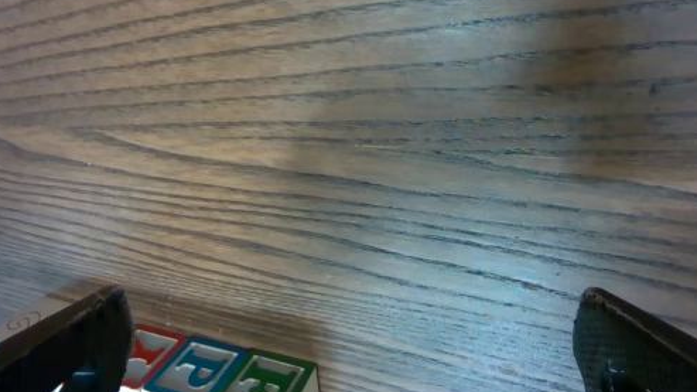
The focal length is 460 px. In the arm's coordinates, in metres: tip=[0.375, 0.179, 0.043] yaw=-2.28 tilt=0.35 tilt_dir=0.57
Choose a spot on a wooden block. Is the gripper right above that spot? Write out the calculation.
Wooden block: at (274, 378)
Where the gripper would land: (405, 209)
Offset right in the picture ~ -0.044 m
Offset up in the picture ~ -0.072 m
Picture right, in the arm's axes = (cos(yaw), sin(yaw)) = (cos(-2.28), sin(-2.28)) = (-0.651, -0.759)
Picture up, in the arm's axes = (-sin(yaw), cos(yaw)) = (0.759, -0.651)
Move = offset right * picture right + offset up * picture up = -0.044 * (-0.651, -0.759) + (-0.072) * (0.759, -0.651) = (-0.026, 0.080) m
Target = tip + move = (0.375, 0.179) + (-0.026, 0.080) = (0.349, 0.259) m
Distance to move = sqrt((-0.026)**2 + 0.080**2) = 0.084 m
Lined up (within 0.02 m)? 0.084 >= 0.02, so no
